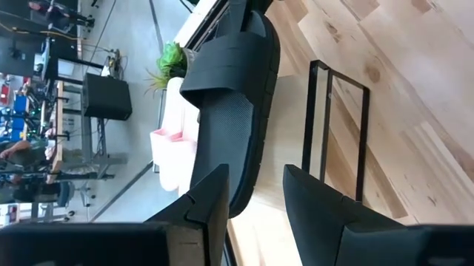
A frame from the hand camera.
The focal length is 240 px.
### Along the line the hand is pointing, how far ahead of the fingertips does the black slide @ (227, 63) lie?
Estimated 144 millimetres.

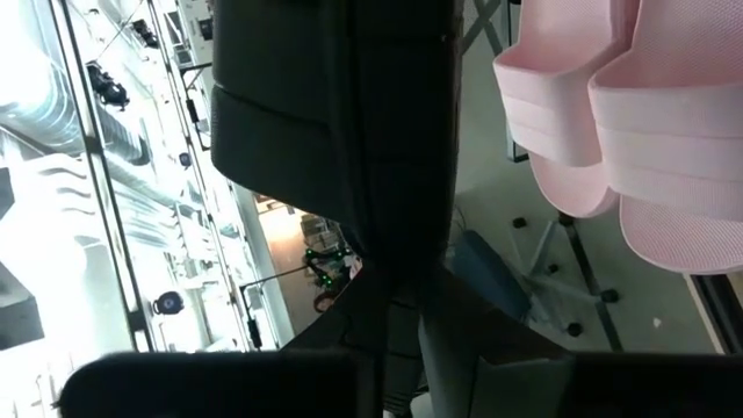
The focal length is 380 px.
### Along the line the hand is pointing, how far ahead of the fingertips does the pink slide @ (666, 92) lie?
Estimated 80 millimetres.

